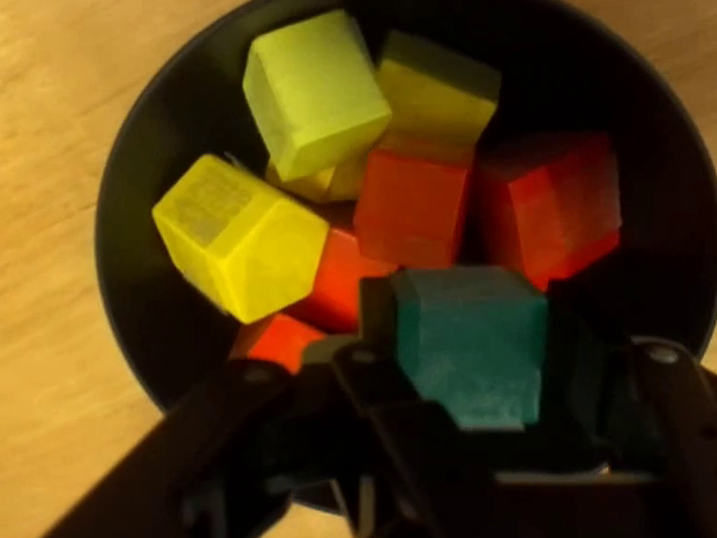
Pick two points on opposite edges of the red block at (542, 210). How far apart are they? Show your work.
Real size ~ 4.4 cm
Edges: (477, 215), (619, 205)
Apparent size = sqrt((619 - 477)**2 + (215 - 205)**2) = 142 px
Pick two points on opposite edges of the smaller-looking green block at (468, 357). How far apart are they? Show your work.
Real size ~ 3.9 cm
Edges: (468, 267), (468, 427)
Apparent size = 427 - 267 = 160 px
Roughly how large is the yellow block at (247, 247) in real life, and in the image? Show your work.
Real size ~ 5.2 cm
Edges: (166, 195), (310, 288)
Apparent size = sqrt((310 - 166)**2 + (288 - 195)**2) = 171 px
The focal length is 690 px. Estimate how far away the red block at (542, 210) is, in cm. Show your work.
Depth = focal length * real size / apparent size = 690 * 4.4 / 142 = 21.4 cm
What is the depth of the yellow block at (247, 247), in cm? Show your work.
Depth = focal length * real size / apparent size = 690 * 5.2 / 171 = 21.0 cm
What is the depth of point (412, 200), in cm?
19.7
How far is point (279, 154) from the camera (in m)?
0.196
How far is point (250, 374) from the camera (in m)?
0.116
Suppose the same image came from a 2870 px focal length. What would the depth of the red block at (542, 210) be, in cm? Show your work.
Depth = focal length * real size / apparent size = 2870 * 4.4 / 142 = 88.9 cm
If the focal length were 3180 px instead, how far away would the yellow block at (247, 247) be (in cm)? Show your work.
Depth = focal length * real size / apparent size = 3180 * 5.2 / 171 = 96.7 cm
